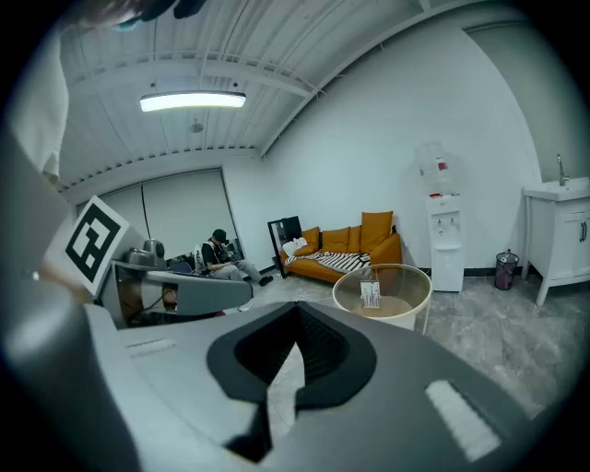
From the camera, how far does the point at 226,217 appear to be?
2811 mm

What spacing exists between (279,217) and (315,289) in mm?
1968

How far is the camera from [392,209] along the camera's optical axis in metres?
1.32

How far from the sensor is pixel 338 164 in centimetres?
168.0

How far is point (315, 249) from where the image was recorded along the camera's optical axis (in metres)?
2.11

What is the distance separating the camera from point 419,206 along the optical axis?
1080 mm

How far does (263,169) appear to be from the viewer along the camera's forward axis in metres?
3.07

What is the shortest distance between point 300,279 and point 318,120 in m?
2.41

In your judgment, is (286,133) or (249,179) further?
(249,179)

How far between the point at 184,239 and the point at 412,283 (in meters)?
3.38

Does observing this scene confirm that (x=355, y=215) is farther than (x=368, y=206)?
Yes

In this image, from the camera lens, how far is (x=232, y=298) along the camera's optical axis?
0.327 ft

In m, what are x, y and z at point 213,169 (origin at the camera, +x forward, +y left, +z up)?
(2.649, 1.837, 1.434)

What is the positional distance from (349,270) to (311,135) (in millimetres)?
1976

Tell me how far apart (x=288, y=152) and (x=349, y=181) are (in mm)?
1407

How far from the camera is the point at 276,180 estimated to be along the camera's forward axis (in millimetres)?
2934

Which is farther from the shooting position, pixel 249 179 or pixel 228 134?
pixel 249 179

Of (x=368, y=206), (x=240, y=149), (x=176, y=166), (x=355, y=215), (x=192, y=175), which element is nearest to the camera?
(x=368, y=206)

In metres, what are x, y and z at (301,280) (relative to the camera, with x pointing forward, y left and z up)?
(2.064, -0.081, -0.715)

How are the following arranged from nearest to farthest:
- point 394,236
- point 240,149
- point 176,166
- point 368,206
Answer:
1. point 394,236
2. point 368,206
3. point 176,166
4. point 240,149

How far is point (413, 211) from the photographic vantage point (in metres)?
1.14

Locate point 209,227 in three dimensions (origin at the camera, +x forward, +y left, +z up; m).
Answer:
(2.613, 1.800, 0.140)

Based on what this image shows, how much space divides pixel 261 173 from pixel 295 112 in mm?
1568
